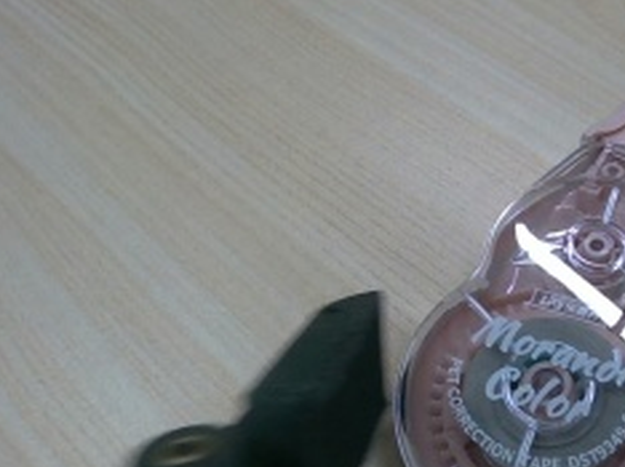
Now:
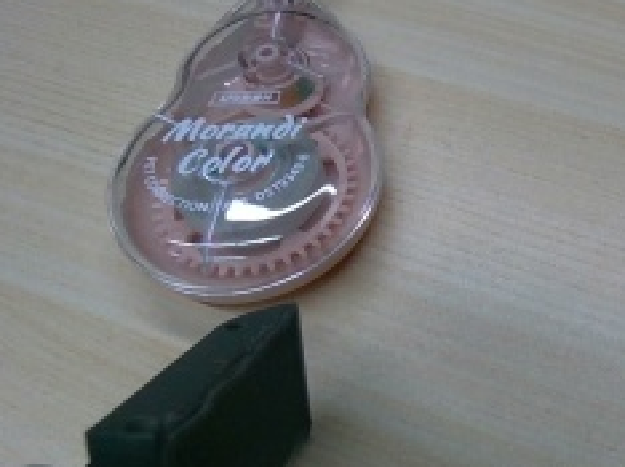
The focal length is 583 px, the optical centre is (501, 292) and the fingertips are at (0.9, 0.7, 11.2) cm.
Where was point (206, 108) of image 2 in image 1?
[524, 307]
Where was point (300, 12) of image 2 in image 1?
out of view
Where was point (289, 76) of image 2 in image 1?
[619, 286]
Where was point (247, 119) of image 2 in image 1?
[568, 340]
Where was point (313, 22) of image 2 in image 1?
out of view
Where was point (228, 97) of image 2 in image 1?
[550, 301]
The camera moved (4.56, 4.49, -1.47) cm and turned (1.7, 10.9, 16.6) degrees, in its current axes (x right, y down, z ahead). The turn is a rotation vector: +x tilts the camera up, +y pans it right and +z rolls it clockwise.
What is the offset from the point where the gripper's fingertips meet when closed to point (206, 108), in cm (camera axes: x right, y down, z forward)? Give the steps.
Match in image 1: (524, 307)
Lens distortion: small
Without the rotation = (524, 307) rotated by (-1.7, -10.9, -16.6) degrees = (420, 333)
Shift in y = 333 - 108 = 225 px
Pixels from centre = 333 - 292 = 41 px
Depth = (focal length · move down - pixels from centre · move ahead) / shift = (583 · 4.49 - 41 · (-1.47)) / 225 = (2617.67 - (-60.27)) / 225 = 2677.94 / 225 = 11.9 cm
Right of the camera = (x - centre x) · depth / focal length = (206 - 501) · 11.9 / 583 = -6.0 cm
Down from the camera = (y - centre y) · depth / focal length = (108 - 292) · 11.9 / 583 = -3.8 cm
From the fingertips = (right, down, depth) - fingertips = (-6.0, -3.8, 11.9) - (0.9, 0.7, 11.2) = (-6.9, -4.5, 0.7) cm
Between the fingers? no
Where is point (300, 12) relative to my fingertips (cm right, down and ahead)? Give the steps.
Match in image 1: out of view, so can't triangulate
Depth ≈ 13.5 cm
Right of the camera = (x - centre x) · depth / focal length = (300 - 501) · 13.5 / 583 = -4.7 cm
Down from the camera = (y - centre y) · depth / focal length = (12 - 292) · 13.5 / 583 = -6.5 cm
From the fingertips = (right, down, depth) - fingertips = (-4.7, -6.5, 13.5) - (0.9, 0.7, 11.2) = (-5.6, -7.2, 2.3) cm
Between the fingers? no
